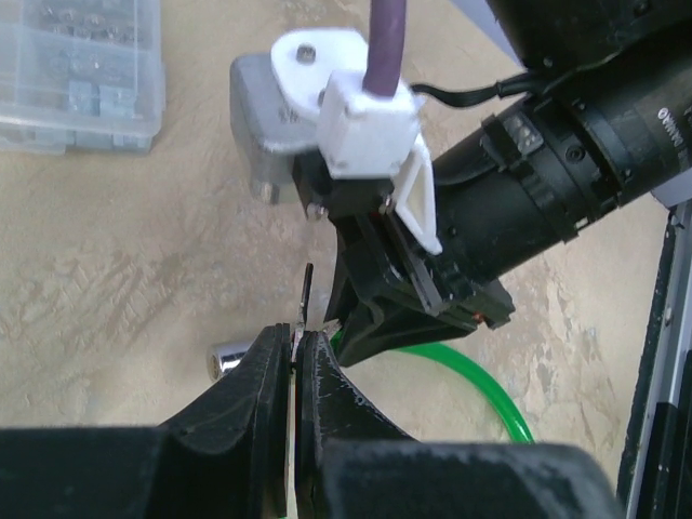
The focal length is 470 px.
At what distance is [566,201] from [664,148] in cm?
3.3

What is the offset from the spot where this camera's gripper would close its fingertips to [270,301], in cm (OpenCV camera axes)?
(-3.1, 0.1, 13.9)

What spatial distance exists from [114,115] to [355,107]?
189mm

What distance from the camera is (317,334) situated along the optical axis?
0.130 metres

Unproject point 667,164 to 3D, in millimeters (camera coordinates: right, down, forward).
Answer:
(108, -32, 162)

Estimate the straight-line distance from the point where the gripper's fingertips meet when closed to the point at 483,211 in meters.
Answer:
0.082

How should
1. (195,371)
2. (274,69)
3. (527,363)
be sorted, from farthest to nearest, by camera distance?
(527,363)
(195,371)
(274,69)

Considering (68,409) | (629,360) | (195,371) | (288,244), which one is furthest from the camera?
(629,360)

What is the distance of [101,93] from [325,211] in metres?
0.186

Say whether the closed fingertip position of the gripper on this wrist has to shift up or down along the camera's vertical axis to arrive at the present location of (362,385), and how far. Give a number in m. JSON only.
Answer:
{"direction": "down", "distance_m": 0.055}

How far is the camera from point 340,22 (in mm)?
386

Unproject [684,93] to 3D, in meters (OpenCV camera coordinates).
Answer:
(0.107, -0.052, 0.152)

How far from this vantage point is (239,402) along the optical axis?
8.4 centimetres

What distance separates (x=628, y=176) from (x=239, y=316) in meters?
0.205

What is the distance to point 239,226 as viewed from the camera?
0.292 metres

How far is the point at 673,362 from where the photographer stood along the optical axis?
0.449 metres

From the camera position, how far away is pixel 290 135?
116 millimetres

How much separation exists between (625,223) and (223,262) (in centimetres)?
41.2

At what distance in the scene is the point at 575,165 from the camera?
16.4cm

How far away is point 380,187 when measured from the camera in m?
0.125

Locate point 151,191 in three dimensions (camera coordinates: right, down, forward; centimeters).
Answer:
(-11.6, -4.0, 27.2)

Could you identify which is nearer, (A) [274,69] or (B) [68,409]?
(A) [274,69]

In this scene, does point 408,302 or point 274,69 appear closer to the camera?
point 274,69

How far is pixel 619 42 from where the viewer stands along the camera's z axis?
0.140 meters

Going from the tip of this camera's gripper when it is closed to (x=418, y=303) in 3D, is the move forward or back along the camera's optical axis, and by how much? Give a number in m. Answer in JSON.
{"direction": "forward", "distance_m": 0.039}

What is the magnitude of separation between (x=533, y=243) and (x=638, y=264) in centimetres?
36.6

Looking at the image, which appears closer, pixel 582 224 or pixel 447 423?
pixel 582 224
